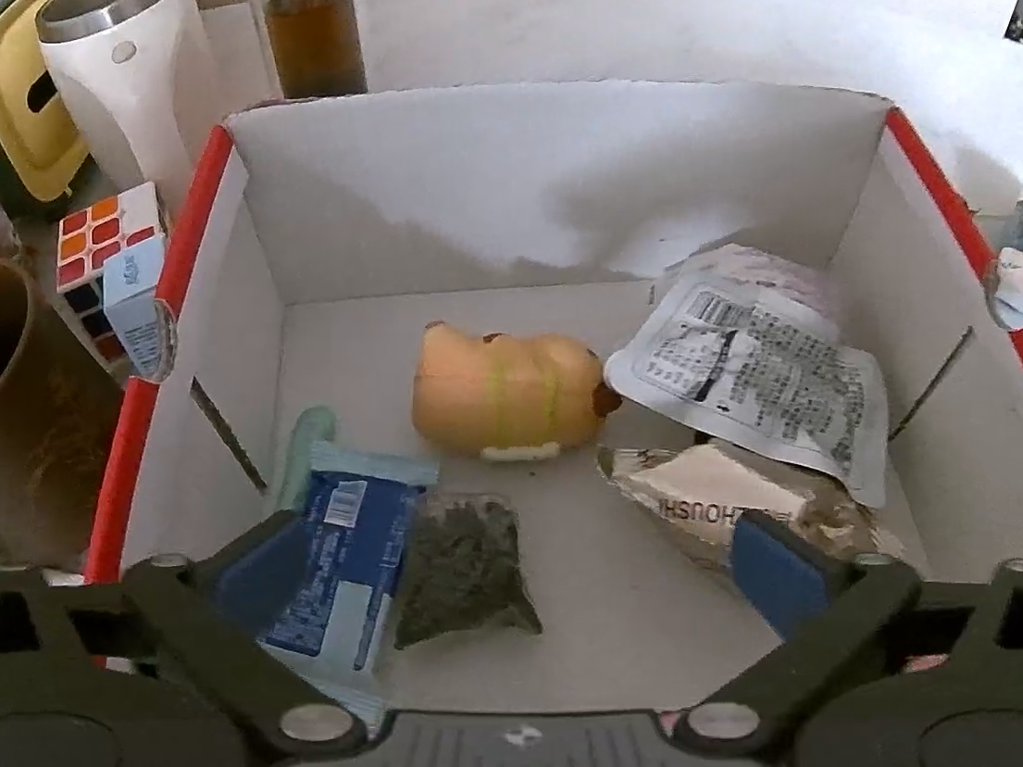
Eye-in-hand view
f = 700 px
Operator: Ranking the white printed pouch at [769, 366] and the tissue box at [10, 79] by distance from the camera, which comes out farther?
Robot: The tissue box
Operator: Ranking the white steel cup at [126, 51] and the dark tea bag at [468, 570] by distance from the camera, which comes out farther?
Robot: The white steel cup
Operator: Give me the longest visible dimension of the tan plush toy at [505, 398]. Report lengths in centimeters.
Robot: About 7.6cm
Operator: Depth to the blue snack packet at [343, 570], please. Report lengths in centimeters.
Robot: About 23.0cm
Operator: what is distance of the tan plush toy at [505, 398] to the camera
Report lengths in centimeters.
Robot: About 24.2cm
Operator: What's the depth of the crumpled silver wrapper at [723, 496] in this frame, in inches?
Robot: About 8.6in
